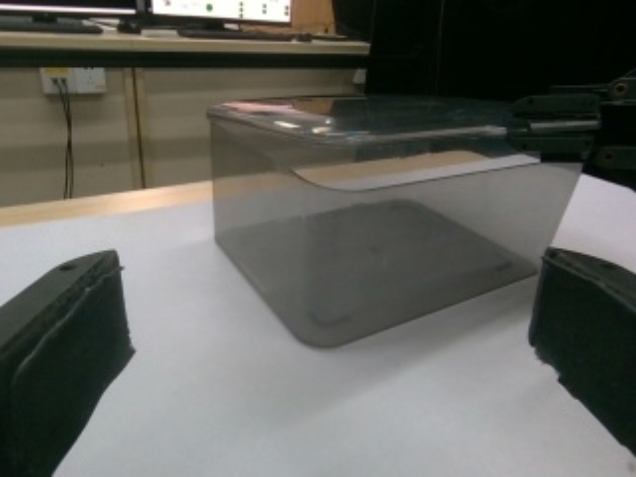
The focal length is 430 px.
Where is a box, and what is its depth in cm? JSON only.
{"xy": [388, 213], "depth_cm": 21.9}
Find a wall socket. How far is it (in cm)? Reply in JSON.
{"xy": [84, 78], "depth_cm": 124.6}
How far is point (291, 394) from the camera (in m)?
0.220
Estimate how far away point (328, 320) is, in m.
0.238
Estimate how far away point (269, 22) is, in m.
1.774
